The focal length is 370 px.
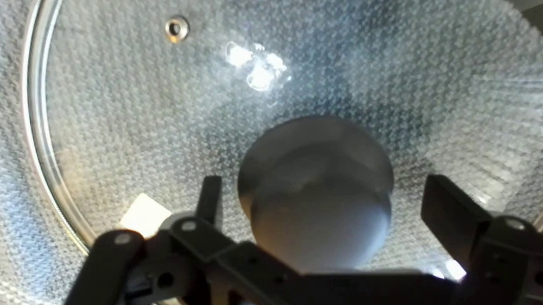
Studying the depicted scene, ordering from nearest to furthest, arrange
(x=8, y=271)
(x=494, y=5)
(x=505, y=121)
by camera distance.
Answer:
(x=494, y=5) < (x=505, y=121) < (x=8, y=271)

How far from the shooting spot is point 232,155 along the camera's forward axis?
0.187 metres

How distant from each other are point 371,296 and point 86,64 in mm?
152

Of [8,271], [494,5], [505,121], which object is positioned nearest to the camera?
[494,5]

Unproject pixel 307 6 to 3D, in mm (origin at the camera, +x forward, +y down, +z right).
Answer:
(156, -61, 15)

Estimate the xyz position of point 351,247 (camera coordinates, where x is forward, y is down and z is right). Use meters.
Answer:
(0.144, 0.037, 0.031)

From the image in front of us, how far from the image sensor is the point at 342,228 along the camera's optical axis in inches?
5.62

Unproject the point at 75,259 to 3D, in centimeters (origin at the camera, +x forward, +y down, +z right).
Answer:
(21.7, 6.4, -11.7)

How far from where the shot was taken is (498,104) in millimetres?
175

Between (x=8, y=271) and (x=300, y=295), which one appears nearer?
(x=300, y=295)

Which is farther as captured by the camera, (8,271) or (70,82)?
(8,271)

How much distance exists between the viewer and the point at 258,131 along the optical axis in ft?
0.593

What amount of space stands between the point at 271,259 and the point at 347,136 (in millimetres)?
77

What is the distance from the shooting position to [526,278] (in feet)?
0.293

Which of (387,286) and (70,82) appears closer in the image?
(387,286)

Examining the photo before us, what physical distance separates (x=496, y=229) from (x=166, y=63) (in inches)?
5.57

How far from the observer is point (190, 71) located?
0.167 meters

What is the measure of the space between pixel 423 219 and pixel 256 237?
0.243 ft

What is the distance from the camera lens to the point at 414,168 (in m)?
0.190

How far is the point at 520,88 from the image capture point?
0.171 meters

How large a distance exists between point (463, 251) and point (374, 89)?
0.252 ft

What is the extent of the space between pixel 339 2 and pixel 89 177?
0.492 feet

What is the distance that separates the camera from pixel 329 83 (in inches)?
6.71
